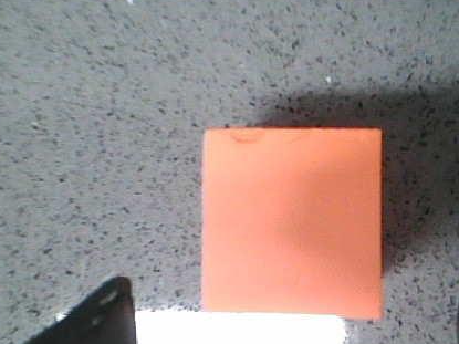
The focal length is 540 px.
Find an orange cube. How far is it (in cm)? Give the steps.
Position in the image: (292, 195)
Endpoints: (291, 128), (291, 312)
Apparent span = 312 - 128 = 184 px
Real span ≈ 6.0 cm
Depth = focal length × real span / apparent span = 540 × 6.0 / 184 = 17.6 cm
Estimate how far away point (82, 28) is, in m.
0.253
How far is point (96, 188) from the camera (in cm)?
25.0
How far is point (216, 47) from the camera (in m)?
0.245
